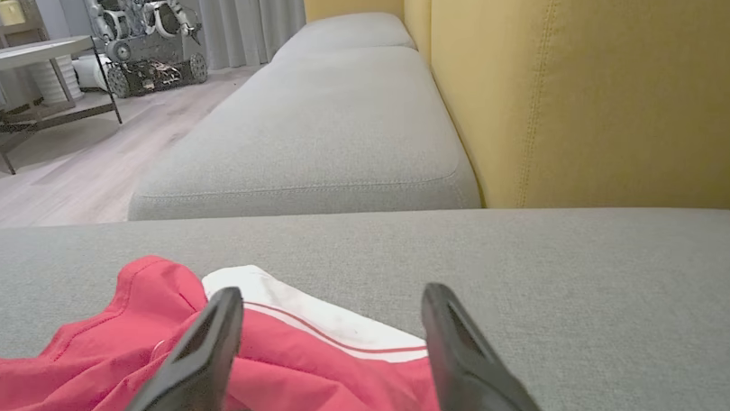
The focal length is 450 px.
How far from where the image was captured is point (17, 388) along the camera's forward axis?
25.7cm

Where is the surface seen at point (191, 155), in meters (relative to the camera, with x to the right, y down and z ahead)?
(-0.293, -0.084, 0.743)

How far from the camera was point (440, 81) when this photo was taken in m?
1.218

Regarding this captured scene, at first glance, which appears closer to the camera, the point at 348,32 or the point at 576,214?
the point at 576,214

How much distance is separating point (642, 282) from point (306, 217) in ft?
1.027

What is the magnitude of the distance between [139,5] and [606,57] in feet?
11.487

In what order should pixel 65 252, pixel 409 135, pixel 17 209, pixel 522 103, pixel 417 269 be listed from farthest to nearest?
1. pixel 17 209
2. pixel 409 135
3. pixel 522 103
4. pixel 65 252
5. pixel 417 269

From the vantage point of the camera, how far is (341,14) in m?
2.812

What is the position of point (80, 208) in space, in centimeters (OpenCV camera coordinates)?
(-98.3, 0.6, 146.1)

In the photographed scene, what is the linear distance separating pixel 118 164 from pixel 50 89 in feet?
5.632

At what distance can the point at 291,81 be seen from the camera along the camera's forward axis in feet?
3.715

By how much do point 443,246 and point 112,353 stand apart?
0.912 feet

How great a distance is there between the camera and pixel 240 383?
7.97 inches

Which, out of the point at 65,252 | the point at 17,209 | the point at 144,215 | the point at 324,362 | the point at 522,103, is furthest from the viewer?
the point at 17,209

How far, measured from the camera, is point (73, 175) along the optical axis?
1769mm

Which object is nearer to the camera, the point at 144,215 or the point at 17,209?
the point at 144,215

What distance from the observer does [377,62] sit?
1.288 meters

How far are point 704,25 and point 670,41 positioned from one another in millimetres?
33

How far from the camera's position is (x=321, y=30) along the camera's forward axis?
219.4 centimetres

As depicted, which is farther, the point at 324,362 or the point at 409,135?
the point at 409,135

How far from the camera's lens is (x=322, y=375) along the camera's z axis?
192 mm

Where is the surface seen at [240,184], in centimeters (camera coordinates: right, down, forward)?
(-19.0, -3.2, 67.1)

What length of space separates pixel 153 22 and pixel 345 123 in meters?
3.058
